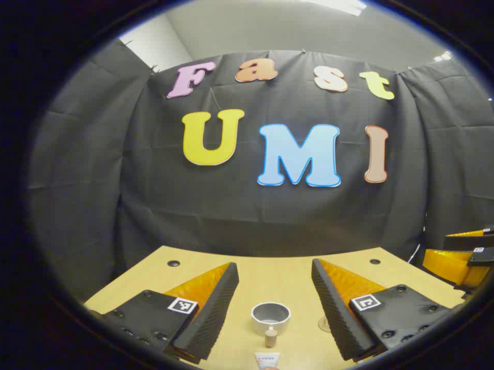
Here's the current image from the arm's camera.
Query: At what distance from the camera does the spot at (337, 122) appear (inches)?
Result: The camera is 25.2in from the spot at (337, 122).
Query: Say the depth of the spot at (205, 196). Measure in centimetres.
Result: Maybe 76.2cm.
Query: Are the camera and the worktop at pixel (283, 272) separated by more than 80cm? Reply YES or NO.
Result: NO.
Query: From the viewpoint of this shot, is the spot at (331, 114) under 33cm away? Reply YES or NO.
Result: NO.
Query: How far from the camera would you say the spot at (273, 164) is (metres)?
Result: The camera is 0.701m from the spot at (273, 164).
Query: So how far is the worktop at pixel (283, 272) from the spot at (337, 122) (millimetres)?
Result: ~808mm
